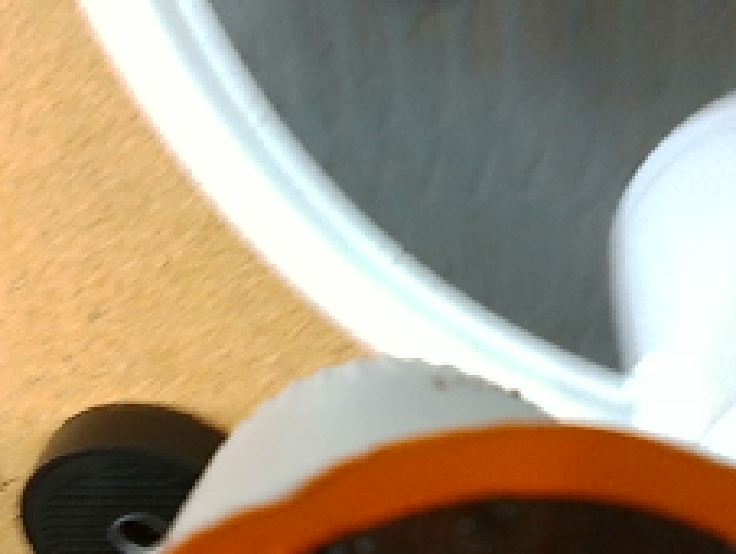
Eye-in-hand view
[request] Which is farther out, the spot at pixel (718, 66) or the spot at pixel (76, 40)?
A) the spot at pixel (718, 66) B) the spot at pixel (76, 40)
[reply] B
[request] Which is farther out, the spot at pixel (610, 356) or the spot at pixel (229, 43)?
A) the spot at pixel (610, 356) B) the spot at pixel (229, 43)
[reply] A
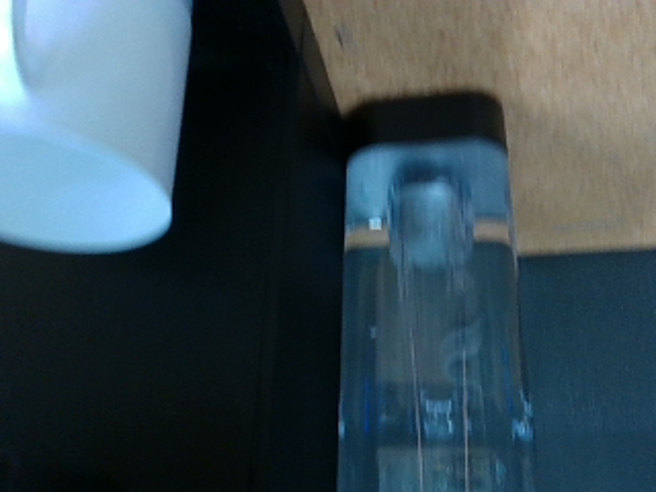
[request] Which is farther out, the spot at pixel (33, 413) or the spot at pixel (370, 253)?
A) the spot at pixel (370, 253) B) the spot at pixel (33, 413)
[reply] A
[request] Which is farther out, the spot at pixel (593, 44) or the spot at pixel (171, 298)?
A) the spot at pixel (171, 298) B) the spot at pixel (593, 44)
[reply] B
